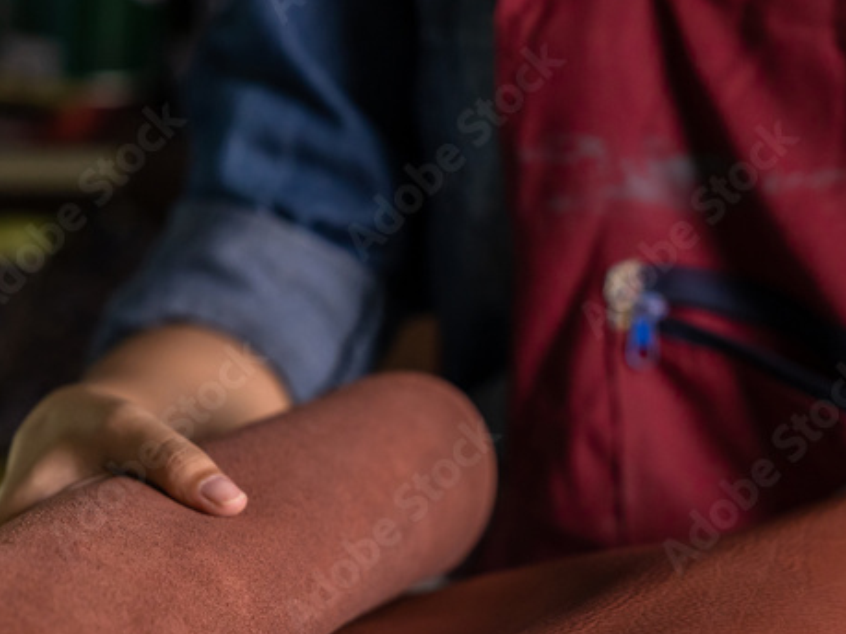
From the lens, the spot at pixel 699,247 is about 107.0 cm away.
From where the picture was taken, the zipper is about 105.1 cm away.
From the viewpoint of this photo, the shirt cuff at 257,292 is 112.3 cm away.
The depth of the spot at pixel 290,23 is 114.8 cm.
The range from the camera to the spot at pixel 649,48 is 105.4 cm.
